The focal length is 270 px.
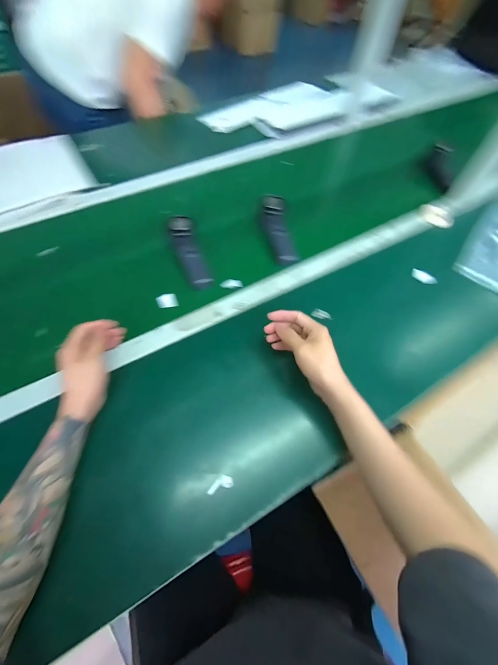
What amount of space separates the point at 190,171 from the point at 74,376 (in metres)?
0.664

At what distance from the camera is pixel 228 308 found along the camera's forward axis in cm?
52.7

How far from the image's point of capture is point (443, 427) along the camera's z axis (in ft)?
1.986

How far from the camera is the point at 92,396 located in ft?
1.284

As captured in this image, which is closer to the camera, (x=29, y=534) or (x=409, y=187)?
(x=29, y=534)

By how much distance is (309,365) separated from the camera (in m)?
0.380

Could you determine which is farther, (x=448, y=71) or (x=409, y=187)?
(x=448, y=71)

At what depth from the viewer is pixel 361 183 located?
868mm

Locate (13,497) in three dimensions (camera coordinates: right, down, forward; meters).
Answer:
(-0.278, 0.194, 0.322)

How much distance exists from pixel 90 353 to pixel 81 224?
1.304 feet

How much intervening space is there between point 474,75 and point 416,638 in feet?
5.106

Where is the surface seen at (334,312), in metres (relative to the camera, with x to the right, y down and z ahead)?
(0.287, -0.066, 0.919)

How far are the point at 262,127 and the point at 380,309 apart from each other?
66.9cm

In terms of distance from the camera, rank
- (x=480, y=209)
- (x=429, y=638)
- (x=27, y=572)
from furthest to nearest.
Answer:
(x=480, y=209) > (x=27, y=572) > (x=429, y=638)

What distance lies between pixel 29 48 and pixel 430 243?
1222 mm

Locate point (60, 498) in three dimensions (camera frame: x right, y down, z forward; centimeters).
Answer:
(-23.8, 20.9, 34.6)

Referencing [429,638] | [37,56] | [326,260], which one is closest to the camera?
[429,638]

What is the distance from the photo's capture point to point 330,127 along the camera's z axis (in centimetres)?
85.7

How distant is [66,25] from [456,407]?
141.5cm

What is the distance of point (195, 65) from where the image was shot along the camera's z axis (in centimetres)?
159.7

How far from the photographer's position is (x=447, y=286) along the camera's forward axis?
0.692 meters

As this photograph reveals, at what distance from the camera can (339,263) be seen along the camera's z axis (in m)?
0.591
